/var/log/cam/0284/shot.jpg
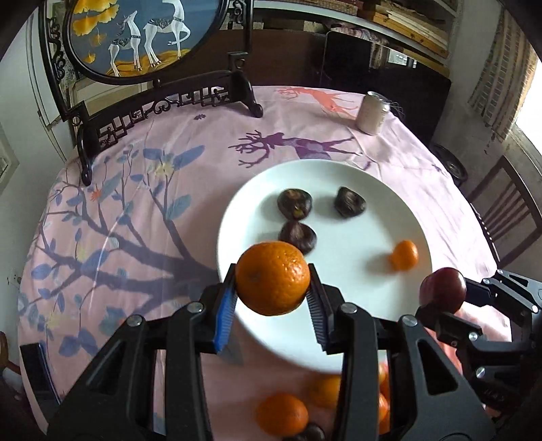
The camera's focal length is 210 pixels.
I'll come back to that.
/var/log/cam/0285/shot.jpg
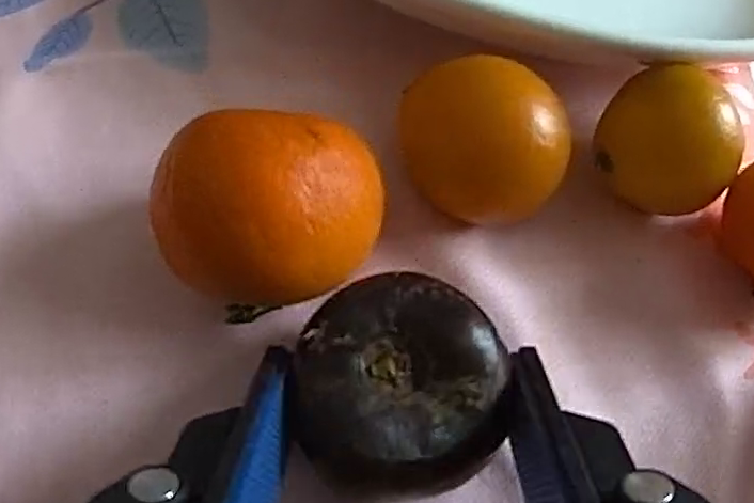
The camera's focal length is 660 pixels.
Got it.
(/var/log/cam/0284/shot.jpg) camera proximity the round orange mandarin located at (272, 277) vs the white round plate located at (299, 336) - the round orange mandarin
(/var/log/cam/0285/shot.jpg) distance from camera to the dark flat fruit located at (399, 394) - 10.6 centimetres
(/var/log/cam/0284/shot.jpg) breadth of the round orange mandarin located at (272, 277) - 3.7 centimetres
